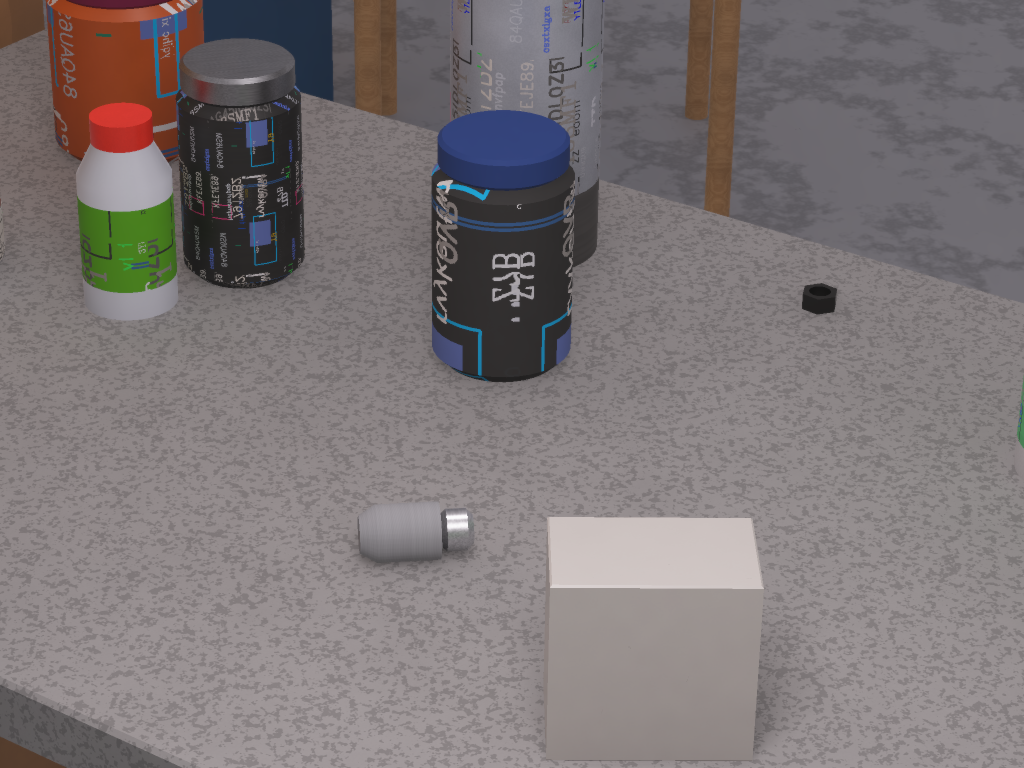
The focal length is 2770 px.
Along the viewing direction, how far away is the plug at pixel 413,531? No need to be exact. 1.1 metres
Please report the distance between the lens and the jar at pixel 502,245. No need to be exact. 1.3 metres
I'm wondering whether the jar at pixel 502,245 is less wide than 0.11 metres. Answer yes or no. yes
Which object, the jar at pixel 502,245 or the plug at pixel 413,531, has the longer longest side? the jar
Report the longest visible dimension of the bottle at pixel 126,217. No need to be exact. 0.1 metres
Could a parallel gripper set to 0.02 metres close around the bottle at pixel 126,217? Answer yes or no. no
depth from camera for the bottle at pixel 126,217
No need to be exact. 1.3 metres
